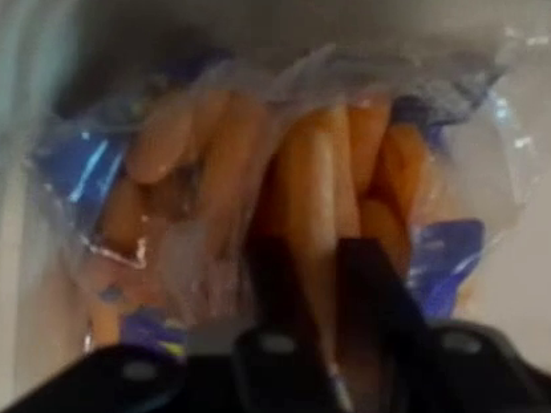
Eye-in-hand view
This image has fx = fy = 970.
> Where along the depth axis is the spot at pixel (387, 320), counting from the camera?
14.4 centimeters.
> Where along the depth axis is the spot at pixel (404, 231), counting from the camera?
17.5 centimeters.
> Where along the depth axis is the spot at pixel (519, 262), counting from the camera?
24.5 centimeters.
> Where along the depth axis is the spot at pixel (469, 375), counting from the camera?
12.7 centimeters.
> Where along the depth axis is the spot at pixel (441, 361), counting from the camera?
12.9 centimeters.
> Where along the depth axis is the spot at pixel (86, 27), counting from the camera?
15.2 centimeters.
